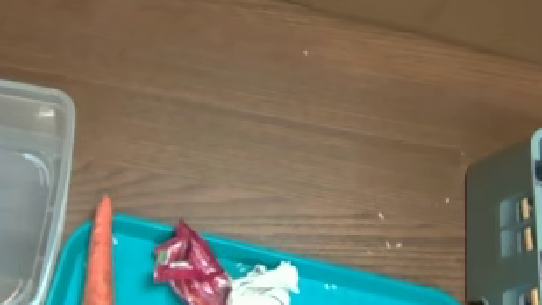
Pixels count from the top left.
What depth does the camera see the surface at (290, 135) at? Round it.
25 in.
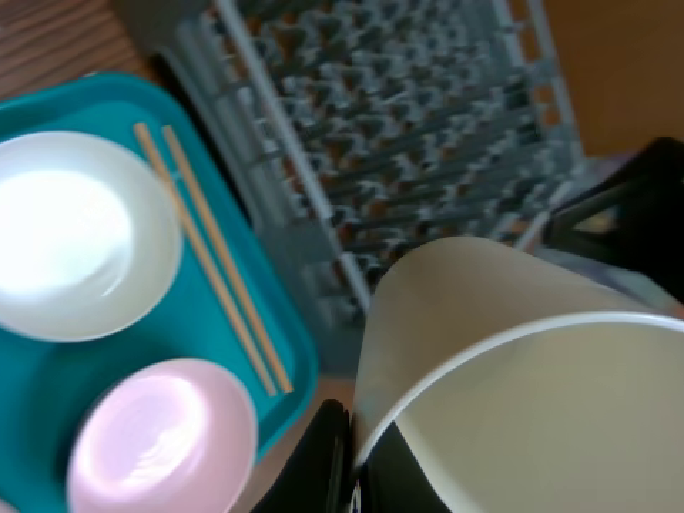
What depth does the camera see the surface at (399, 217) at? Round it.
20 in.
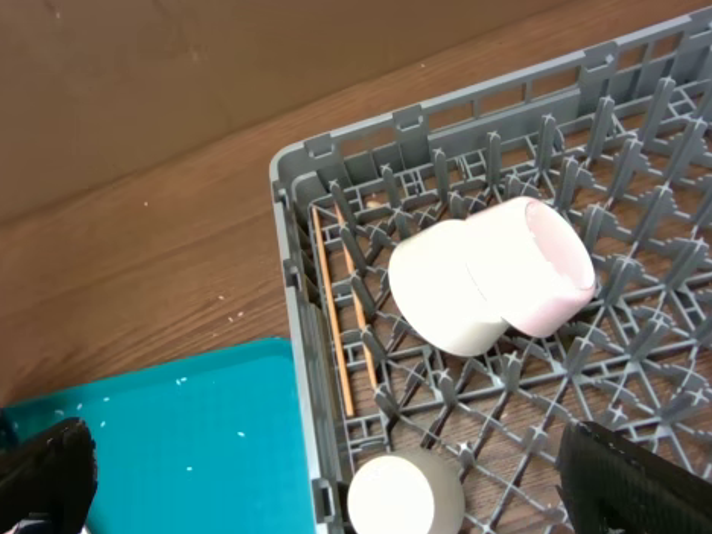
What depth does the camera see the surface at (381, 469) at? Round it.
13 in.
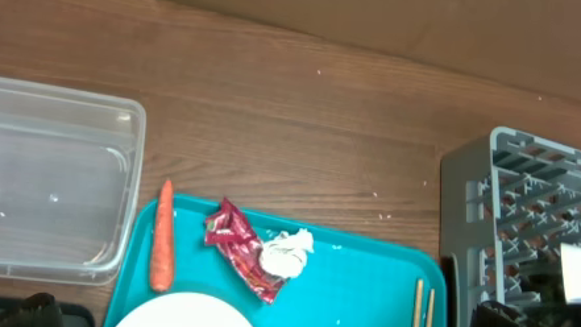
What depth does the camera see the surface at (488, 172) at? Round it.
23 in.
